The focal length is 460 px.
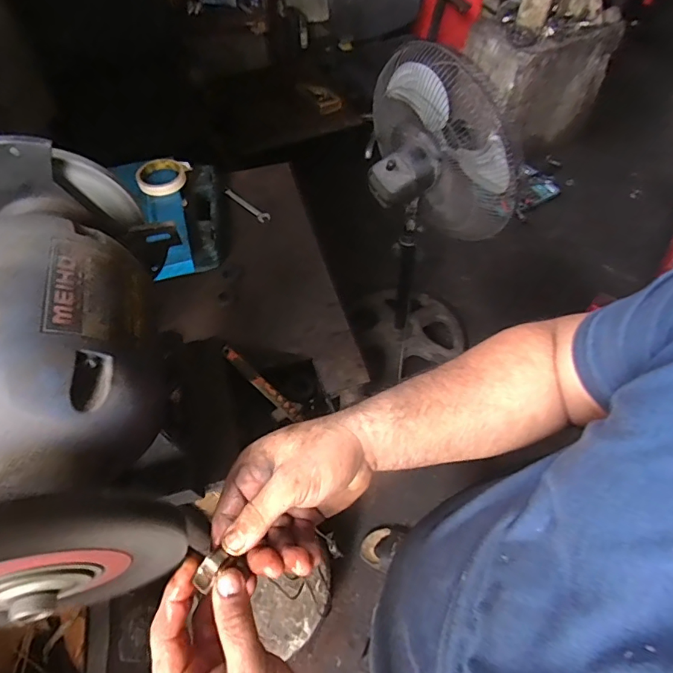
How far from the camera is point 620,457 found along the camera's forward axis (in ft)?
0.803

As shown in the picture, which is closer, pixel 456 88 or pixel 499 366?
pixel 499 366

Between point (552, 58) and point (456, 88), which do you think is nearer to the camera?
point (456, 88)

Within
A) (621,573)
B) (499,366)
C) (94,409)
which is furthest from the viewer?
(499,366)

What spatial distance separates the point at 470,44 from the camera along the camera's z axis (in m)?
2.100

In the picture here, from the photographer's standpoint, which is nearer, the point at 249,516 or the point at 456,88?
the point at 249,516

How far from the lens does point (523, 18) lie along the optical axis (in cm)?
197.2

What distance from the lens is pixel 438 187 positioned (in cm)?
116.3

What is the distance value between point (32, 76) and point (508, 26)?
213.4 cm

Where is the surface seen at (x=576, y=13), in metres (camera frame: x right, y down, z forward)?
(1.090, -1.468, 2.082)

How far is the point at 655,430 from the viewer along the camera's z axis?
23.3cm

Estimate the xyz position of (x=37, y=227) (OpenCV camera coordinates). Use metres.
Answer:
(-0.190, -0.070, 0.291)

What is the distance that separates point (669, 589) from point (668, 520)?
0.029 m

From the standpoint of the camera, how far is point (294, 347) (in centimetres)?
84.8

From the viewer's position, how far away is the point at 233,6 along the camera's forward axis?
2.333m

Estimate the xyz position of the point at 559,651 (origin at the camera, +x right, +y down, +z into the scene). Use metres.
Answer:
(0.122, 0.172, 0.250)

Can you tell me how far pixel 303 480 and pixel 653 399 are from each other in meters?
0.207

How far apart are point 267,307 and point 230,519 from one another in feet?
1.899

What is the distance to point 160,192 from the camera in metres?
0.911

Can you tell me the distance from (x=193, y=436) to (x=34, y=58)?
244.9 centimetres

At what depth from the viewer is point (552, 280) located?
6.858 ft

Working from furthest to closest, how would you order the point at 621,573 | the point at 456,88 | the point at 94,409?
1. the point at 456,88
2. the point at 94,409
3. the point at 621,573

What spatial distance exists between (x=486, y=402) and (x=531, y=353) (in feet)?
0.195
